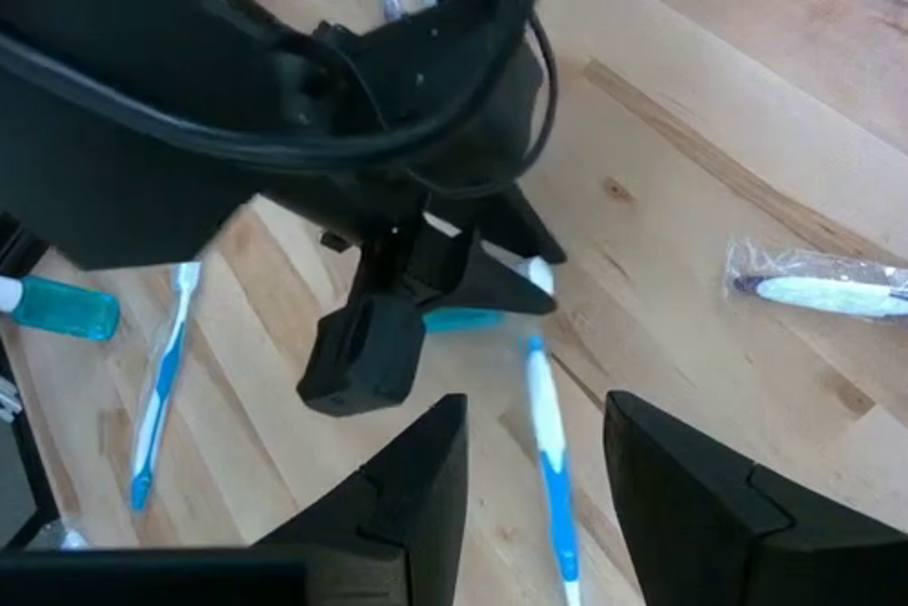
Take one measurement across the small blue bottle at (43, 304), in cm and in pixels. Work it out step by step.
Real size ≈ 3.5 cm
Endpoints: (38, 328), (49, 280)
Size in pixels = √((49 - 38)² + (328 - 280)²) = 49 px
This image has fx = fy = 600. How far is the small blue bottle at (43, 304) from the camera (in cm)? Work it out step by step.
Depth = focal length × real size / size in pixels = 600 × 3.5 / 49 = 42.9 cm
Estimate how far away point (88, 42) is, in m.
0.111
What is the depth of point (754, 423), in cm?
26.0
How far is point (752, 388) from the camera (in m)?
0.264
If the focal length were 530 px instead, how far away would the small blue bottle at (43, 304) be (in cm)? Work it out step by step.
Depth = focal length × real size / size in pixels = 530 × 3.5 / 49 = 37.9 cm
